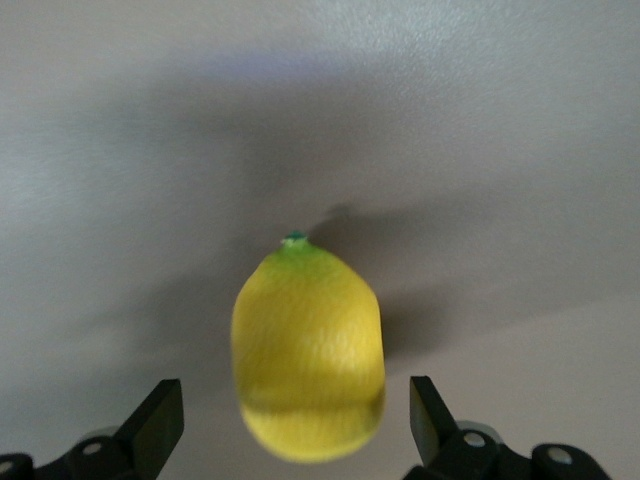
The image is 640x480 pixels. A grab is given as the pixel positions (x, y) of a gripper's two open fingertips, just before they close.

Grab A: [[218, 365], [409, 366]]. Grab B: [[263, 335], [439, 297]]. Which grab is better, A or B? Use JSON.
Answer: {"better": "A", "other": "finger_hits_object"}

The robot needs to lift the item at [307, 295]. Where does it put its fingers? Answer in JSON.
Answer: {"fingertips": [[204, 324], [414, 350]]}

